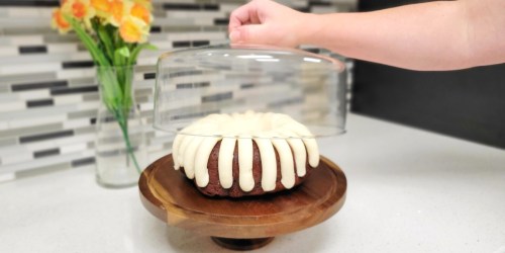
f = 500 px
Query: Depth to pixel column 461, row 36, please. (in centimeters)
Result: 72.3 centimeters.
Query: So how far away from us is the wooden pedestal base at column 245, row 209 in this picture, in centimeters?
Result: 63.8 centimeters.
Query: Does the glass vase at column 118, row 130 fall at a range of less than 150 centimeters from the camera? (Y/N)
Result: Y.
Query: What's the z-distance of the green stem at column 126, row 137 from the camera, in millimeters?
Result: 871 millimeters.
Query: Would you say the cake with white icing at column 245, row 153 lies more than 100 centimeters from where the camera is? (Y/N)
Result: N.
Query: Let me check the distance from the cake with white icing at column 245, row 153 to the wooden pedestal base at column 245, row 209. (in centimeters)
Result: 7.3 centimeters.
